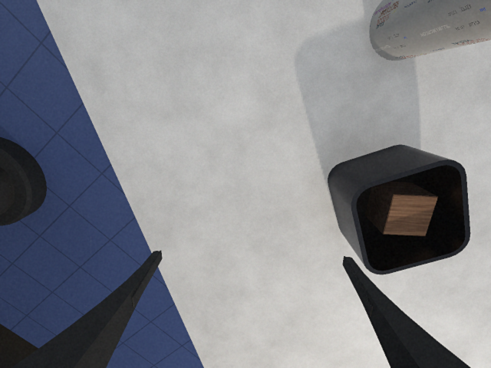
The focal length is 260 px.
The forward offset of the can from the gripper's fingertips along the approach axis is 8.9 centimeters.
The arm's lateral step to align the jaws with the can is 10.5 centimeters right.
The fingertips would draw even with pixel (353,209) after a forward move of 10.1 centimeters.
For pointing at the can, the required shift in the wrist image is up.
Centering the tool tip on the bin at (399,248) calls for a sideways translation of 14.1 centimeters right.
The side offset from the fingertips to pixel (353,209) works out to 8.2 centimeters right.
